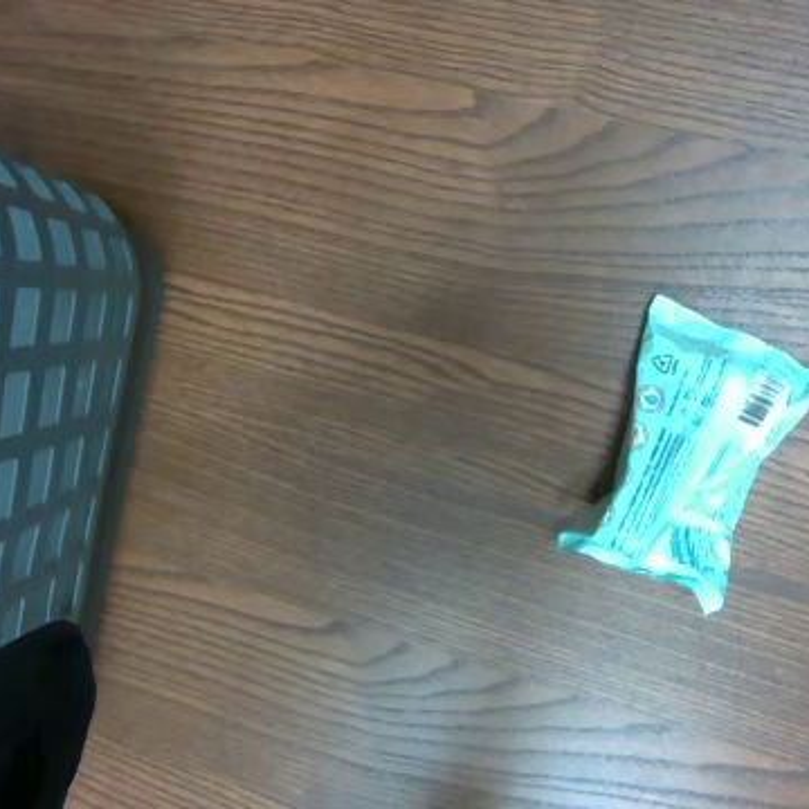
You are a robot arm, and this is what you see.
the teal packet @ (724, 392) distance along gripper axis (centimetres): 22.6
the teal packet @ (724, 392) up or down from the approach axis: down
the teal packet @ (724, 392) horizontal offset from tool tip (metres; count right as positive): 0.118
